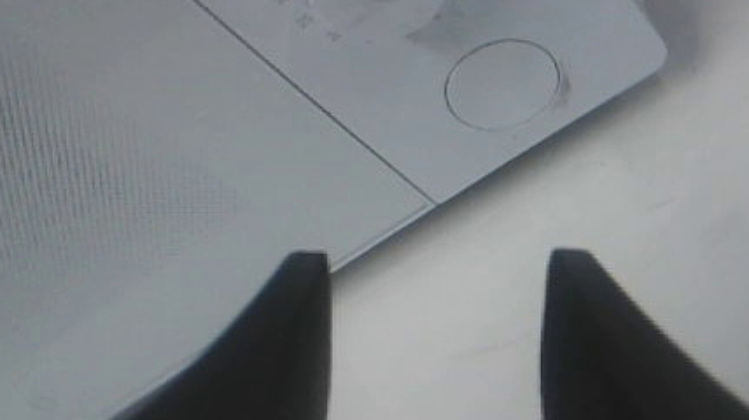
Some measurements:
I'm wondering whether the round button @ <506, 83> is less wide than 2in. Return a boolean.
true

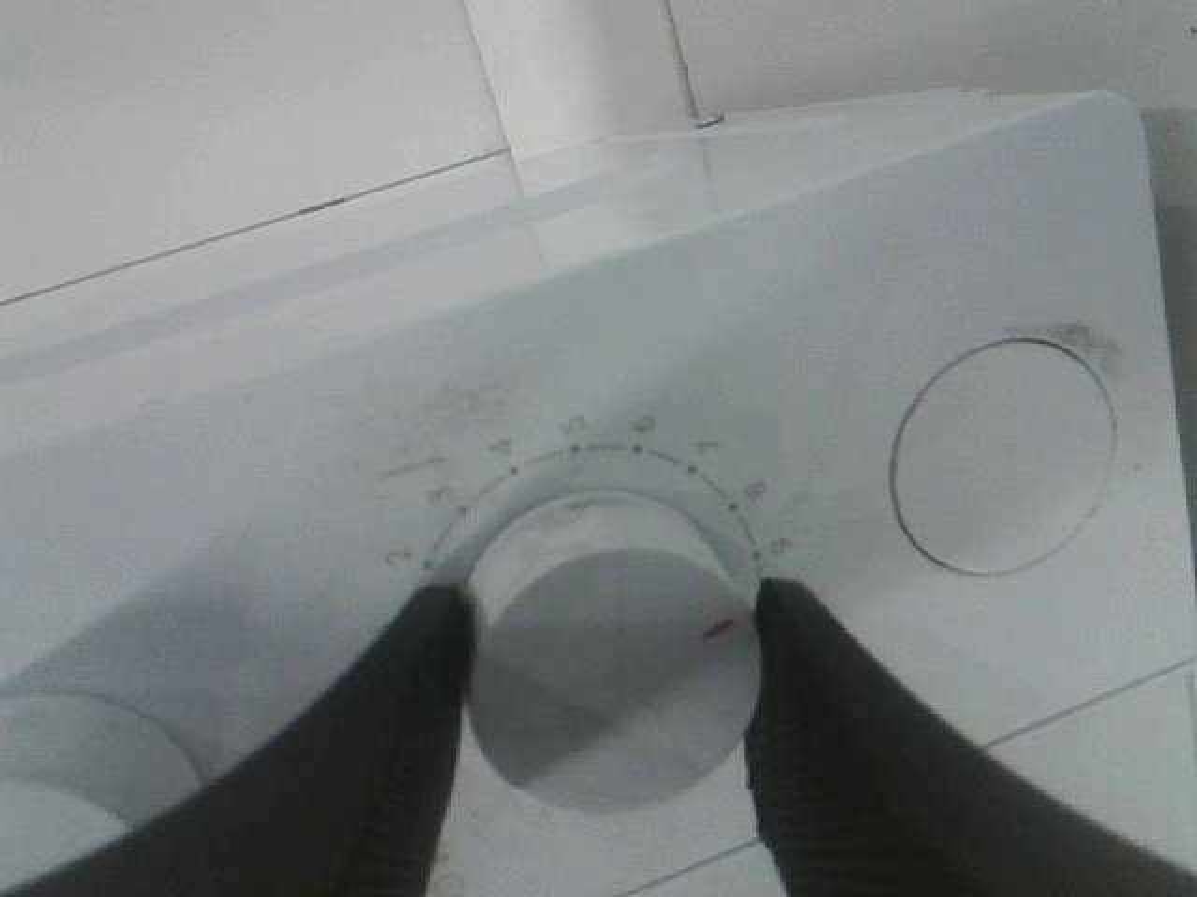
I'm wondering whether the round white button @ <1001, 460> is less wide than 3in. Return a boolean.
true

